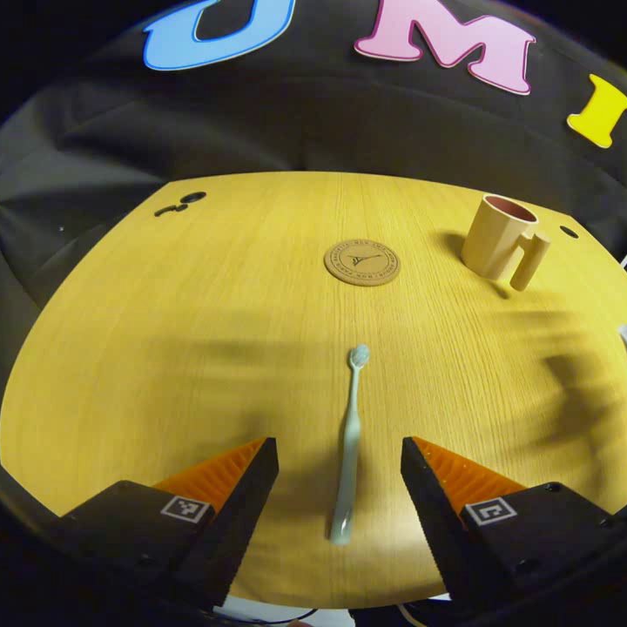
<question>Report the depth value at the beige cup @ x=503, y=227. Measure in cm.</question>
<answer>Approximately 26.5 cm.</answer>
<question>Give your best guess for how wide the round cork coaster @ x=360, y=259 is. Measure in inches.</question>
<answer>It's about 3.5 in across.</answer>
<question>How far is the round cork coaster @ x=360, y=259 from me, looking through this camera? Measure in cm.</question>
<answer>31.9 cm or so.</answer>
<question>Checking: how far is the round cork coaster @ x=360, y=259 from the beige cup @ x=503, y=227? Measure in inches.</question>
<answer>Roughly 6.9 in in a straight line.</answer>
